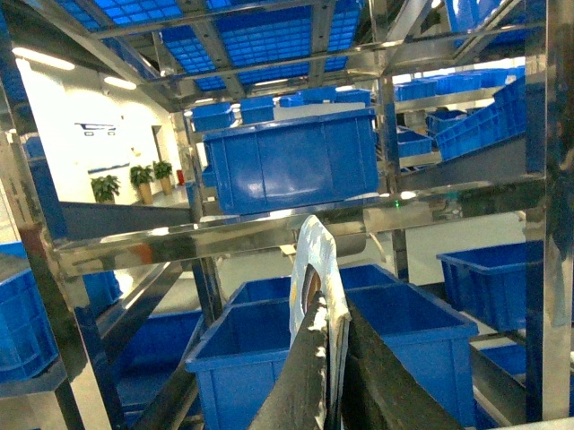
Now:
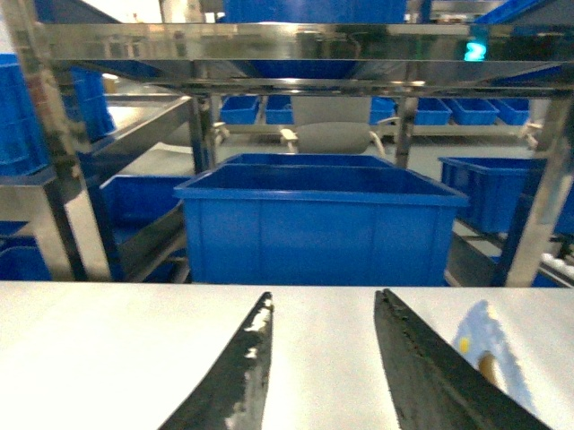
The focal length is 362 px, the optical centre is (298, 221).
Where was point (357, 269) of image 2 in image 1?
hidden
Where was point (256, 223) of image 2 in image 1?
[271, 386]
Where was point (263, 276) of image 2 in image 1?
out of view
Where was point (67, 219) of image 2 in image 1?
[79, 417]
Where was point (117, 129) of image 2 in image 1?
[125, 294]
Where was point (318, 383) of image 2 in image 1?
out of view
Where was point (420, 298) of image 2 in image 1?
out of view
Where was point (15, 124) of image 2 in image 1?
[28, 325]
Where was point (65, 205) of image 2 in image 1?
[77, 407]
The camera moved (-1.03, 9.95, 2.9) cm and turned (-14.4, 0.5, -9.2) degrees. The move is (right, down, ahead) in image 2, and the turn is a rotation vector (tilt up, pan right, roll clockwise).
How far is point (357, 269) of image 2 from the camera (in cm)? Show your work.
Match in image 1: hidden, so can't triangulate
Estimated depth ≈ 60.6 cm
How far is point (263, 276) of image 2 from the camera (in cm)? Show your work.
Match in image 1: out of view, so can't triangulate
Estimated depth ≈ 61.6 cm
